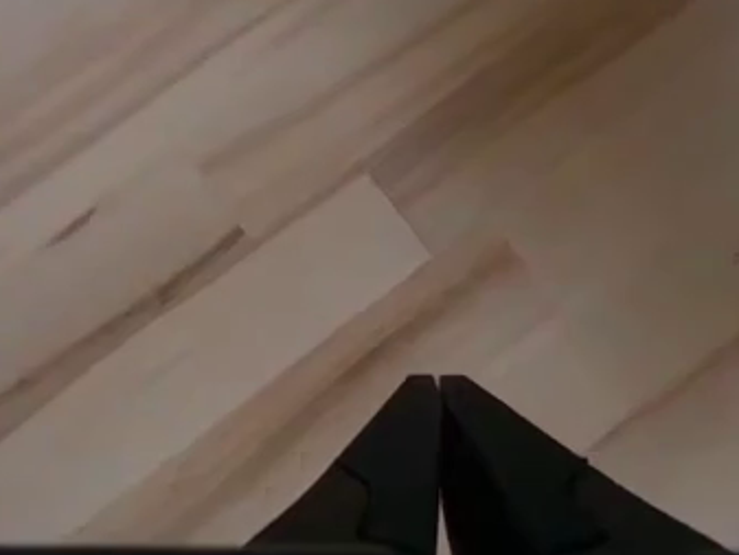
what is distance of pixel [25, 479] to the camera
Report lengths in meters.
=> 0.260 m
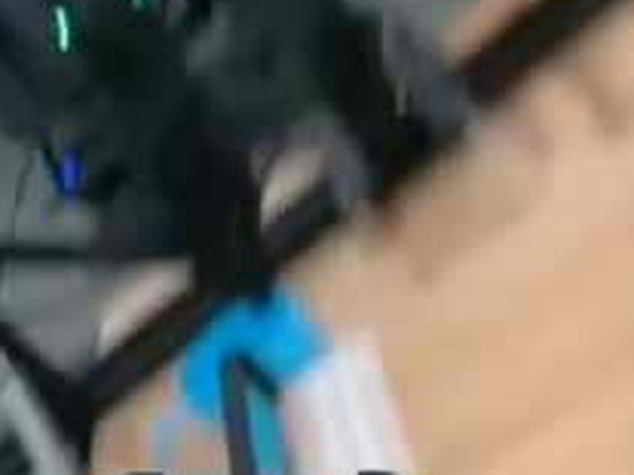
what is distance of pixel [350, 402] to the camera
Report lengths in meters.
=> 0.386 m
